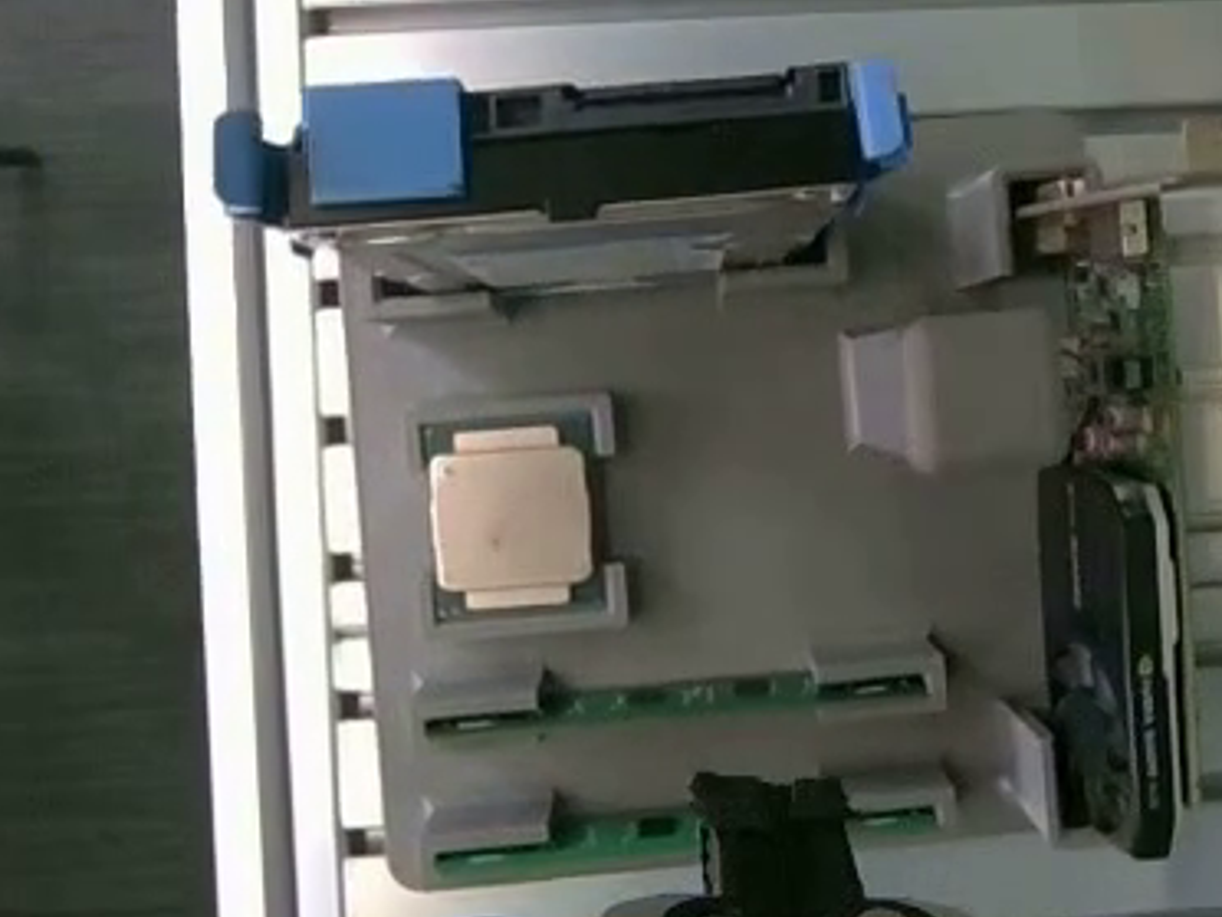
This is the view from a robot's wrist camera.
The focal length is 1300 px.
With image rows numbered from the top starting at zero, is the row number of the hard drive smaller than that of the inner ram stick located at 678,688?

yes

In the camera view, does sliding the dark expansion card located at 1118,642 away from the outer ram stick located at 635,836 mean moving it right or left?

right

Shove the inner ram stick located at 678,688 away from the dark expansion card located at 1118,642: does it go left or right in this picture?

left

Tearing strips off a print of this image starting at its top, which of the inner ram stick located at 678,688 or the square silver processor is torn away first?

the square silver processor

